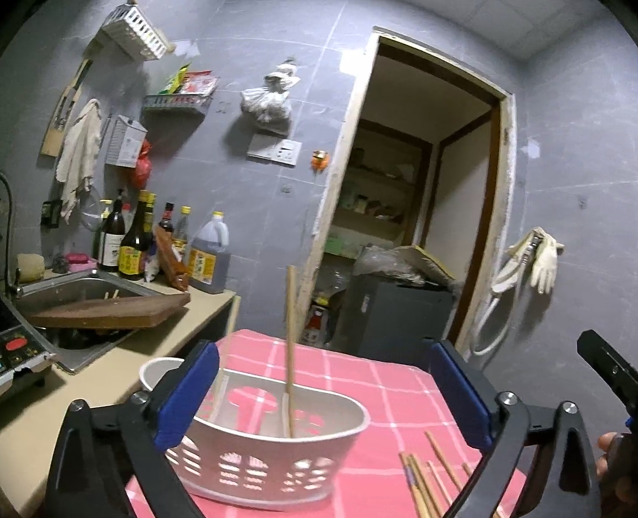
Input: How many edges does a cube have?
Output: Twelve edges.
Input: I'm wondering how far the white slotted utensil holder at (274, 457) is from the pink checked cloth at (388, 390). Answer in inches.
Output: Roughly 13.7 inches
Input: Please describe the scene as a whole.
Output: The scene is a kitchen with a sink and a counter holding several bottles on the left, and a doorway leading to another area in the background. In the foreground, a light-coloured perforated basket and several thin sticks rest on a pink checked table covering. The two jaws of a gripper extend into view from the bottom of the image.
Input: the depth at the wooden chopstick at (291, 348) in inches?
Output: Roughly 8.7 inches
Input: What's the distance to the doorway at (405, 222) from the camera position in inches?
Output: Roughly 84.6 inches
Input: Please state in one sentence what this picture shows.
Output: The picture shows a kitchen with grey tiled walls, where a gripper is positioned in front of a perforated plastic basket on a table with a pink checked covering.
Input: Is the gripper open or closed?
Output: It is open.
